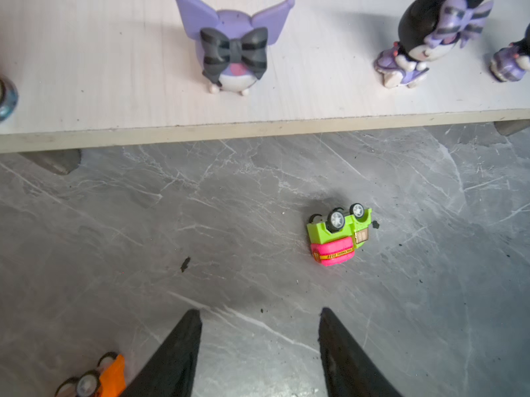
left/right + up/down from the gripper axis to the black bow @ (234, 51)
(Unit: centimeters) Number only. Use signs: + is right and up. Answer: (-1.0, 9.6)
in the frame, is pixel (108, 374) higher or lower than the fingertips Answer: Lower.
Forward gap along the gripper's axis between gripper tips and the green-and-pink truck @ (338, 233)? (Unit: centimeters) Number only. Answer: 7.7
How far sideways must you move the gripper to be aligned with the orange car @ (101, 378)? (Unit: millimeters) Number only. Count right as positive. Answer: -83
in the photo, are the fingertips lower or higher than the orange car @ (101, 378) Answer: Higher.
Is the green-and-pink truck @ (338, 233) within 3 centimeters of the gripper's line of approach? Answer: No.
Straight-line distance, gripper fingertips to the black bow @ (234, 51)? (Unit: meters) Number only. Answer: 0.110
